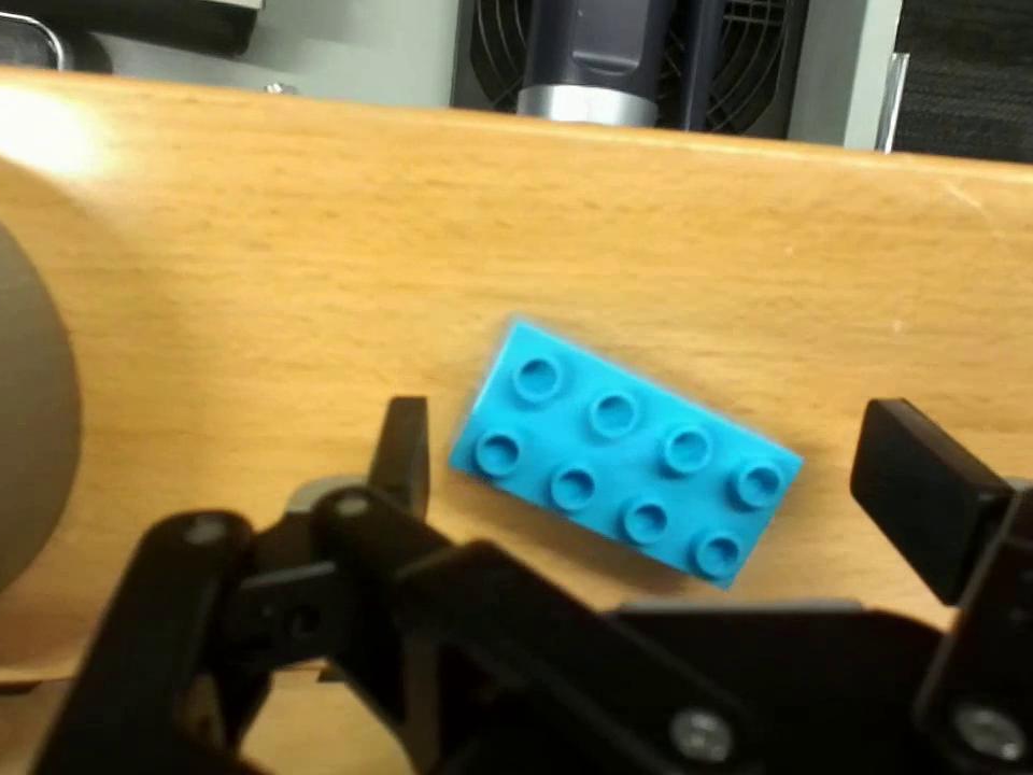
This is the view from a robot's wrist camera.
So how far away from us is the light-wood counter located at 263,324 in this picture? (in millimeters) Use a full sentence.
Along the camera's viewing axis, the light-wood counter located at 263,324 is 164 millimeters out.
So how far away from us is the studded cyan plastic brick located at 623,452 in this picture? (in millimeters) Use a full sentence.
Along the camera's viewing axis, the studded cyan plastic brick located at 623,452 is 164 millimeters out.
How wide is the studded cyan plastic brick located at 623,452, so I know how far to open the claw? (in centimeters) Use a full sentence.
The real-world width of the studded cyan plastic brick located at 623,452 is close to 3.3 centimeters.
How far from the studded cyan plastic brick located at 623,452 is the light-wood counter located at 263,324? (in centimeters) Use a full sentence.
The distance from the light-wood counter located at 263,324 to the studded cyan plastic brick located at 623,452 is 8.0 centimeters.
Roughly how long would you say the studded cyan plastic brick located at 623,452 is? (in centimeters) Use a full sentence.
From one end to the other, the studded cyan plastic brick located at 623,452 is roughly 6.7 centimeters.
